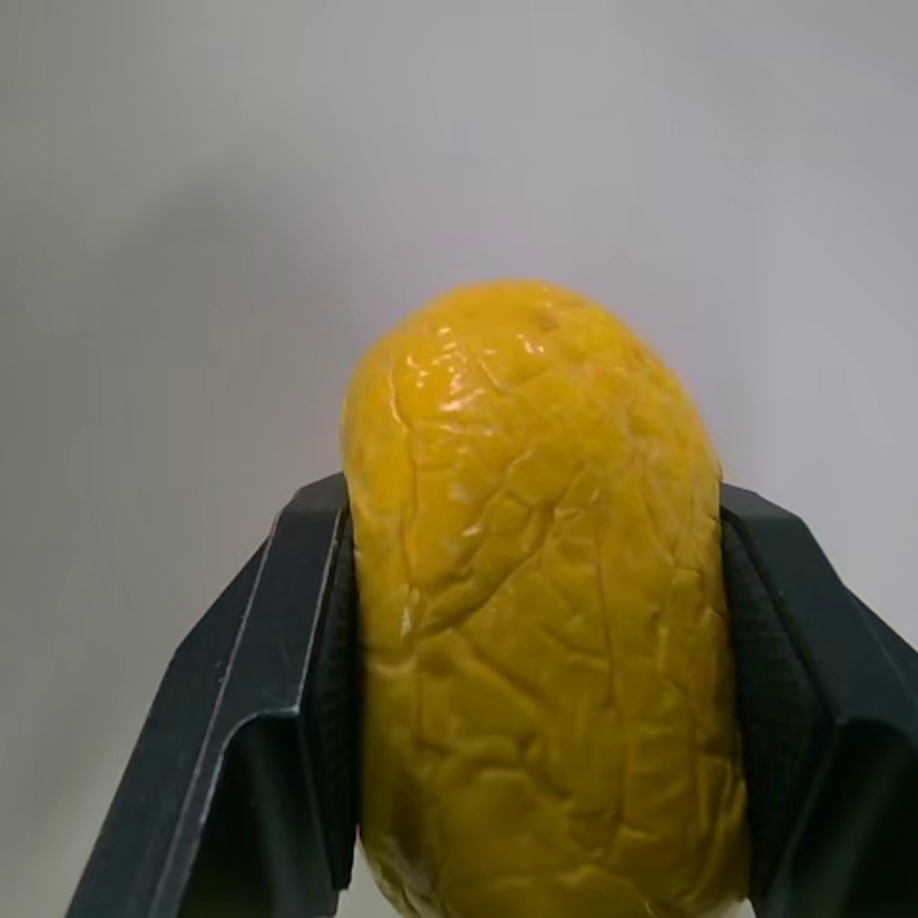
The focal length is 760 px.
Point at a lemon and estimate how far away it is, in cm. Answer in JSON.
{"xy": [551, 741], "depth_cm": 6.2}
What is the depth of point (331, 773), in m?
0.062
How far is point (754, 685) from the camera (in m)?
0.067
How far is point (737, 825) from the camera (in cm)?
6.6
